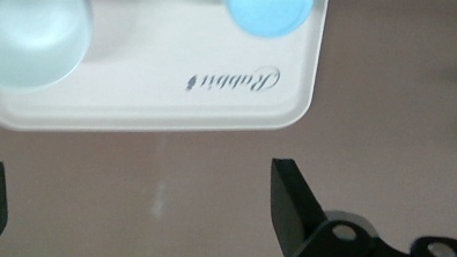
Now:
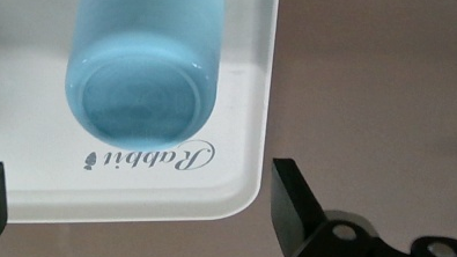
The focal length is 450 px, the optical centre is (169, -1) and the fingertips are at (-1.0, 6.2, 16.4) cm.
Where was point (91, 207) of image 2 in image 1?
[187, 120]
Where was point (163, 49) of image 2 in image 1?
out of view
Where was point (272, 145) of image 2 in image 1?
[320, 72]
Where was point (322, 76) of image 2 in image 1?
[357, 22]
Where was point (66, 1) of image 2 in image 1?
out of view
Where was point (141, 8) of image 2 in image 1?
out of view
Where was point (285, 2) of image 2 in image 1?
out of view
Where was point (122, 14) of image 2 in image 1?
out of view
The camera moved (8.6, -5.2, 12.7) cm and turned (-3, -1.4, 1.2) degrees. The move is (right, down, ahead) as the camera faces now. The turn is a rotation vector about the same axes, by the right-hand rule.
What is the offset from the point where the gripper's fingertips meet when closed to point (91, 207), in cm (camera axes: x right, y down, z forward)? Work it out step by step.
In image 1: (187, 120)
Lens distortion: small
Without the rotation = (187, 120) rotated by (3, 1.4, -1.2) degrees = (200, 95)
Disparity in y = 95 − 207 = -112 px
Pixels from centre = 95 − (-1) = 96 px
Depth = (focal length × move down − pixels from centre × move ahead) ÷ disparity = (450 × (-5.2) − 96 × 12.7) ÷ (-112) = (-2340 − 1219.2) ÷ (-112) = -3559.2 ÷ (-112) = 31.8 cm
Right of the camera ≈ -5.5 cm
Down from the camera ≈ 14.9 cm
From the fingertips = (right, down, depth) − fingertips = (-5.5, 14.9, 31.8) − (-1.0, 6.2, 16.4) = (-4.5, 8.7, 15.4) cm
If I closed now, would that point be between the fingertips? no
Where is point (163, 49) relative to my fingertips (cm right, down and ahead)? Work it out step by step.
In image 1: out of view, so can't triangulate
Estimated depth ≈ 15.5 cm
Right of the camera = (x − centre x) × depth ÷ focal length = (163 − 169) × 15.5 ÷ 450 = -0.2 cm
Down from the camera = (y − centre y) × depth ÷ focal length = (49 − (-1)) × 15.5 ÷ 450 = 1.7 cm
From the fingertips = (right, down, depth) − fingertips = (-0.2, 1.7, 15.5) − (-1.0, 6.2, 16.4) = (0.8, -4.5, -0.9) cm
If I closed now, would that point be between the fingertips? no
